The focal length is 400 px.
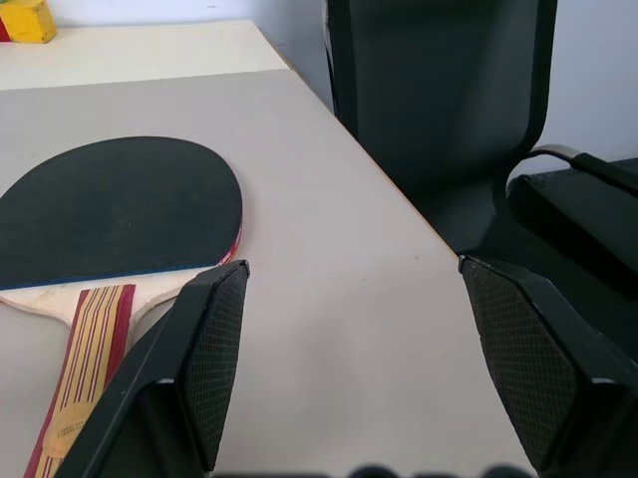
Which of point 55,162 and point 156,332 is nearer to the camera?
point 156,332

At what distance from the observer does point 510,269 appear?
84mm

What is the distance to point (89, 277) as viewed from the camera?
0.23 metres

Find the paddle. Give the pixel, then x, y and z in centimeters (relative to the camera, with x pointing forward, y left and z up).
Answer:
[120, 208], at (28.0, 13.9, 2.2)

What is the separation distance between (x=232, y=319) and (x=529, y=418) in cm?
6.1

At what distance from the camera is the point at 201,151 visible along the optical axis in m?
0.34

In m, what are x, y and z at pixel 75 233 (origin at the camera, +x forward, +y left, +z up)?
(0.258, 0.158, 0.004)

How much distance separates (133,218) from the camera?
0.899 ft

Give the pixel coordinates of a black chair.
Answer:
[439, 90]

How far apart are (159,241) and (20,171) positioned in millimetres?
151

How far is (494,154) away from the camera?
31.66 inches

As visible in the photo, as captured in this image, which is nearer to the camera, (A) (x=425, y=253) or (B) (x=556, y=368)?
(B) (x=556, y=368)

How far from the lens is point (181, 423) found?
0.06 meters

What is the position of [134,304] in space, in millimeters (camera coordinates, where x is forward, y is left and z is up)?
(224, 103, -37)

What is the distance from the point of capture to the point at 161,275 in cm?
24.3

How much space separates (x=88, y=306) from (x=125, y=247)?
0.164ft

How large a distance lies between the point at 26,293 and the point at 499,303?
248mm

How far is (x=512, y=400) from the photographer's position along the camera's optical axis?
0.255ft

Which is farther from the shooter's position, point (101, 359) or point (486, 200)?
point (486, 200)
